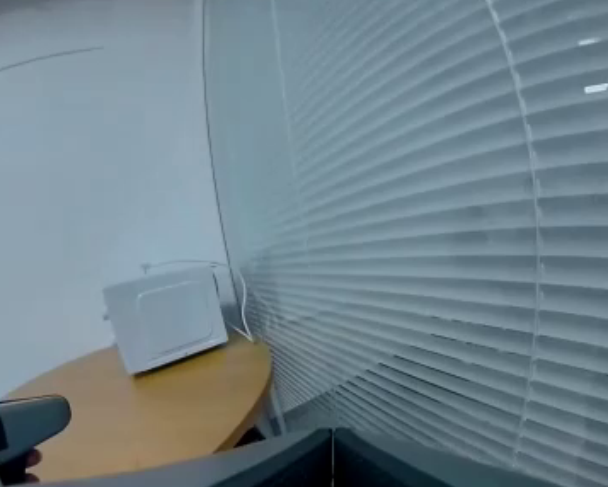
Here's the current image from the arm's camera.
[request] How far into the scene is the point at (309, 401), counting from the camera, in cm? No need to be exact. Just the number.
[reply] 56
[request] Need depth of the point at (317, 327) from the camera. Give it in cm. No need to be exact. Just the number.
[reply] 47
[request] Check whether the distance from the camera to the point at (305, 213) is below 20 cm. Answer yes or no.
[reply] No.
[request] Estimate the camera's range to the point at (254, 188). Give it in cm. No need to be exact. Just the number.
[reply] 64
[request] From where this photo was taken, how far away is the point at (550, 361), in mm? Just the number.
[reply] 140
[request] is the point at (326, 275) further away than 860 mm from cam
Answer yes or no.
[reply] No.
